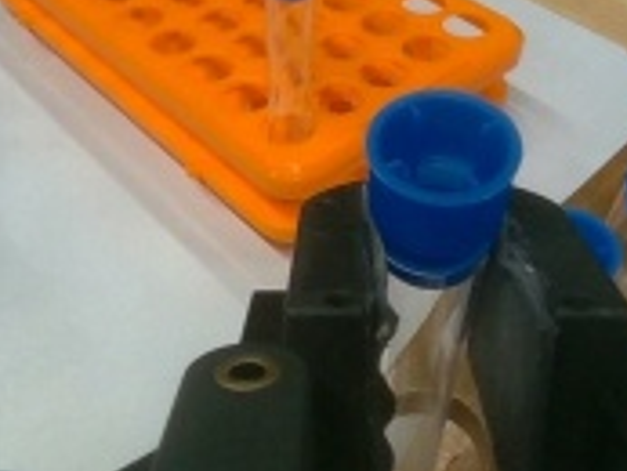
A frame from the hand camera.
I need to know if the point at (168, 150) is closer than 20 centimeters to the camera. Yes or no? no
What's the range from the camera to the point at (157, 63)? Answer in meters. 0.288 meters.
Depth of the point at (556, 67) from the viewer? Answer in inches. Roughly 14.2 inches from the viewpoint.
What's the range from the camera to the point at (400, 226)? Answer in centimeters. I'd say 7.9 centimeters.
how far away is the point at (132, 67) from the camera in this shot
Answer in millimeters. About 295 millimeters from the camera.
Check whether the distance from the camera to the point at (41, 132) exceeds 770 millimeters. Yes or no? no
